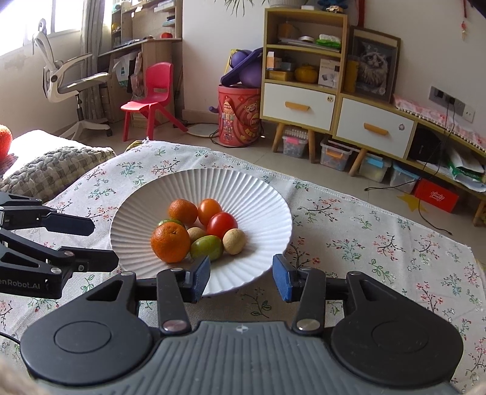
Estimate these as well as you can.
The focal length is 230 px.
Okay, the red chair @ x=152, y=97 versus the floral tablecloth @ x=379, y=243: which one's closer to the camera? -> the floral tablecloth
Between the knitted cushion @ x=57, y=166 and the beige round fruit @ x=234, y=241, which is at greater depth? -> the knitted cushion
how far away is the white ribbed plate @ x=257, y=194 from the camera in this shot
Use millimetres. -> around 298 mm
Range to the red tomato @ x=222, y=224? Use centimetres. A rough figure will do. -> around 25 cm
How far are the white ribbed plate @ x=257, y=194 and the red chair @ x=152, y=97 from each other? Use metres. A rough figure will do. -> around 1.38 m
